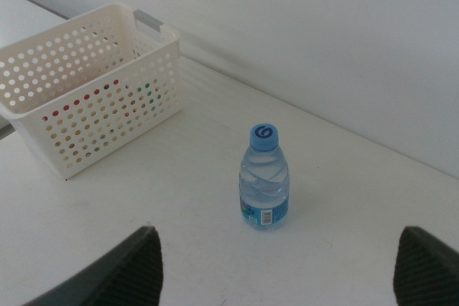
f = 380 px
[INFO] the blue cap at pixel <264, 138> range from camera: 0.411 m
[INFO] remaining stroke from the jaw tips to the bottle at pixel <264, 178>: 0.306 m
